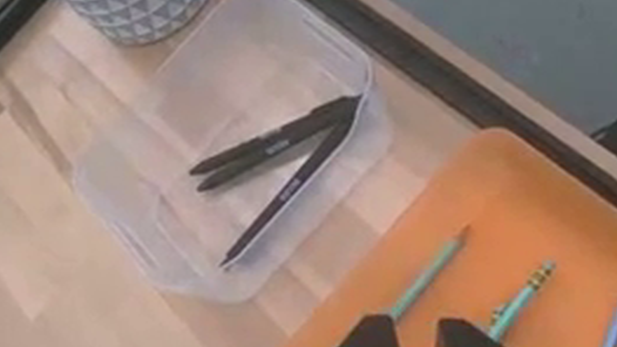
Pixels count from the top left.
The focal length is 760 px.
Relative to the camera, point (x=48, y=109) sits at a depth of 685 millimeters.
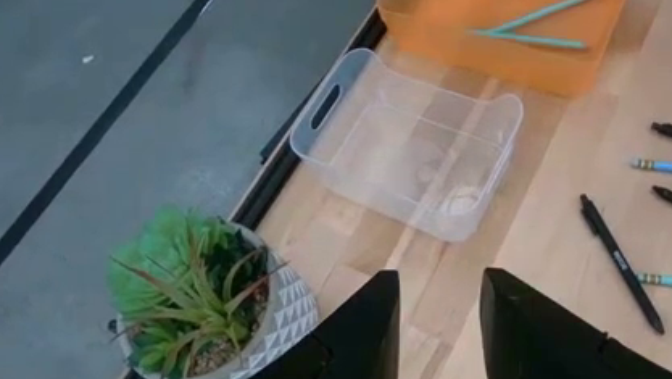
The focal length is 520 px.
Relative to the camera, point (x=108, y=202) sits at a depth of 1728 millimeters.
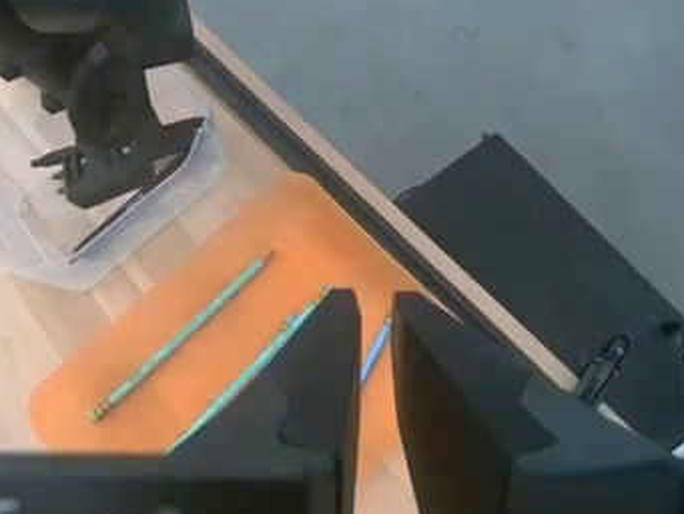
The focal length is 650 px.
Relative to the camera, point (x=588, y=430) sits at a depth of 66 millimeters.
